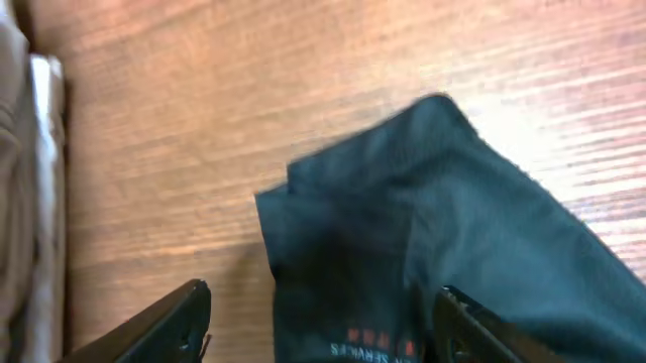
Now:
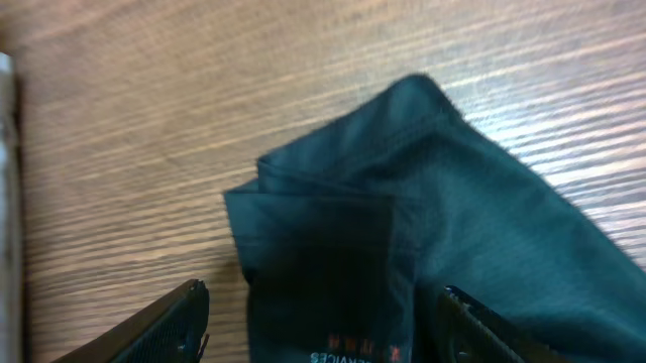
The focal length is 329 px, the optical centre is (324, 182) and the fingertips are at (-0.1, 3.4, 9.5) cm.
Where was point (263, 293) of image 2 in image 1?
[288, 287]
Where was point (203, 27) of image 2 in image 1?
[240, 42]
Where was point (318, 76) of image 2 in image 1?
[345, 91]
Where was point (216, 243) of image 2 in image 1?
[245, 241]
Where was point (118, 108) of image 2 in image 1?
[160, 114]
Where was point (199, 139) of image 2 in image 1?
[233, 145]
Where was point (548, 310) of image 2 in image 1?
[548, 313]
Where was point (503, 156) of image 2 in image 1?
[514, 172]
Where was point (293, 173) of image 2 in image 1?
[320, 179]
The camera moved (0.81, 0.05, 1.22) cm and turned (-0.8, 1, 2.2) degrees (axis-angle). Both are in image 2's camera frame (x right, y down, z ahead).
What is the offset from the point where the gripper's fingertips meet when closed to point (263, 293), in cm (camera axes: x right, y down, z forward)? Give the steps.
Same point in image 1: (288, 287)
Lens distortion: small
With the camera's turn undone = (288, 287) rotated by (0.8, -1, -2.2) degrees = (286, 284)
Parallax in x = 286 - 263 = 23 px
Pixels from centre = 286 - 324 = -38 px
Depth = (focal length * move right - pixels from centre * move ahead) / parallax = (329 * 0.81 - (-38) * 1.22) / 23 = (266.49 - (-46.36)) / 23 = 312.85 / 23 = 13.6 cm
Right of the camera = (x - centre x) * depth / focal length = (263 - 324) * 13.6 / 329 = -2.5 cm
Down from the camera = (y - centre y) * depth / focal length = (293 - 182) * 13.6 / 329 = 4.6 cm
From the fingertips = (right, down, depth) - fingertips = (-2.5, 4.6, 13.6) - (-0.1, 3.4, 9.5) = (-2.4, 1.2, 4.1) cm
Between the fingers? no
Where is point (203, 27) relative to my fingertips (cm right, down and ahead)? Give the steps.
Same point in image 1: (240, 42)
Lens distortion: small
With the camera's turn undone = (240, 42) rotated by (0.8, -1, -2.2) degrees = (228, 39)
Parallax in x = 228 - 203 = 25 px
Pixels from centre = 228 - 324 = -96 px
Depth = (focal length * move right - pixels from centre * move ahead) / parallax = (329 * 0.81 - (-96) * 1.22) / 25 = (266.49 - (-117.12)) / 25 = 383.61 / 25 = 15.3 cm
Right of the camera = (x - centre x) * depth / focal length = (203 - 324) * 15.3 / 329 = -5.6 cm
Down from the camera = (y - centre y) * depth / focal length = (27 - 182) * 15.3 / 329 = -7.2 cm
From the fingertips = (right, down, depth) - fingertips = (-5.6, -7.2, 15.3) - (-0.1, 3.4, 9.5) = (-5.5, -10.6, 5.8) cm
Between the fingers? no
